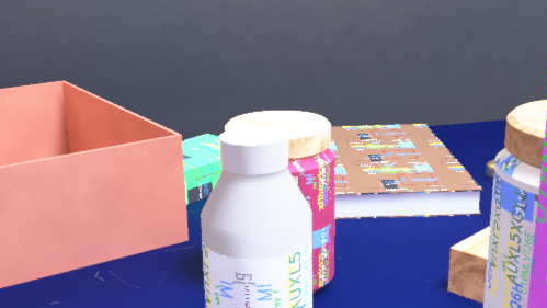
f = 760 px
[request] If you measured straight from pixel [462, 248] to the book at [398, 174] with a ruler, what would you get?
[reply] About 161 millimetres apart.
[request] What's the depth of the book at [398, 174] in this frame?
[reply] About 590 millimetres from the camera.
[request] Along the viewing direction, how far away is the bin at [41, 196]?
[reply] It's 458 millimetres away.
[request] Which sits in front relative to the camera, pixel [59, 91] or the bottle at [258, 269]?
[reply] Should be the bottle at [258, 269].
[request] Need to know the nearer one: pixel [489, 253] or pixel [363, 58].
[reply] It's pixel [489, 253].
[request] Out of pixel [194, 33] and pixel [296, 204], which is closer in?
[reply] It looks like pixel [296, 204] is nearer.
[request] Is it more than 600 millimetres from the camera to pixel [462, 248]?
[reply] no
